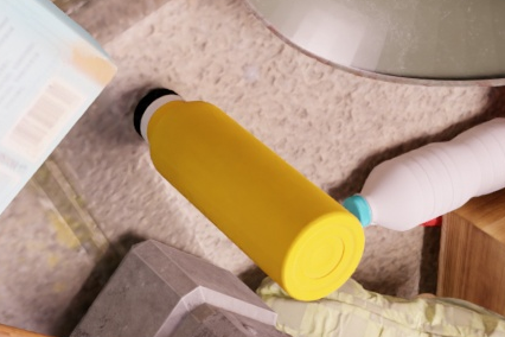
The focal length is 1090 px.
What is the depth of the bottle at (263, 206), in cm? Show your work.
Edges: (147, 92), (348, 279)
True span ≈ 12.6 cm
Apparent span = sqrt((348 - 147)^2 + (279 - 92)^2) = 275 px
Depth = focal length * true span / apparent span = 1090 * 12.6 / 275 = 49.9 cm
